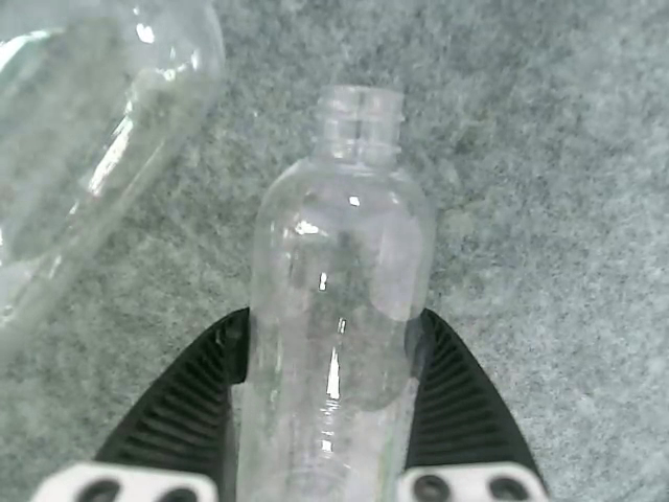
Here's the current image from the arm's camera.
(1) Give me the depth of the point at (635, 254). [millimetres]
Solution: around 144 millimetres
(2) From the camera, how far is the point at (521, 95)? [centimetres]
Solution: around 12.5 centimetres
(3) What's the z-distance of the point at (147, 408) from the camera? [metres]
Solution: around 0.090 metres
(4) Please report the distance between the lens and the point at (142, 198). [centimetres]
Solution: around 11.6 centimetres
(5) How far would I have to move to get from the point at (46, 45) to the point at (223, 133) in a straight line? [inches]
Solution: around 1.6 inches
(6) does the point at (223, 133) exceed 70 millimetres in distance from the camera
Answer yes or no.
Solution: yes
